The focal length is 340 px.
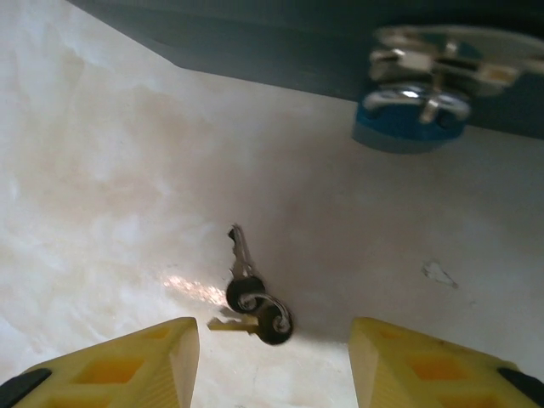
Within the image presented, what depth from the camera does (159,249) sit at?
12.5cm

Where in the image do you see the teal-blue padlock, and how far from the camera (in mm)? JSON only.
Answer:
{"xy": [407, 127], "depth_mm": 76}

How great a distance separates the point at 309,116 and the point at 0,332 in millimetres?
163

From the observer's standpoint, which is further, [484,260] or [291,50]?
[484,260]

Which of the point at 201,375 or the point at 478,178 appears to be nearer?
the point at 478,178

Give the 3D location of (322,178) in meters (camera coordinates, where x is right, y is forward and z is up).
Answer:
(0.016, 0.108, 0.009)

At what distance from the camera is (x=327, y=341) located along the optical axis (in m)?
0.114

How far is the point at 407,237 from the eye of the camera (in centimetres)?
10.4

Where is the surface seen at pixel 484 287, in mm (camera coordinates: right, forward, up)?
(65, 101, -24)

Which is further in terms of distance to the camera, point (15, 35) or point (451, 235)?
point (15, 35)

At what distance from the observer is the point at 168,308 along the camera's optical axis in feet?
0.416

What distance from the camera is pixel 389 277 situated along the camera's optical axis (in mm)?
107

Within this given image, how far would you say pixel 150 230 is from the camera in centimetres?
12.5

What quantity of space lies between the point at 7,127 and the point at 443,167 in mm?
165

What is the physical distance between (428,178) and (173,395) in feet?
0.297

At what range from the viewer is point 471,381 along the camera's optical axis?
2.38 inches

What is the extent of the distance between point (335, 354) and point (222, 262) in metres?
0.050

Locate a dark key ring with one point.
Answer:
[274, 323]

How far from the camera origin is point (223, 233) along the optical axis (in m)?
0.118
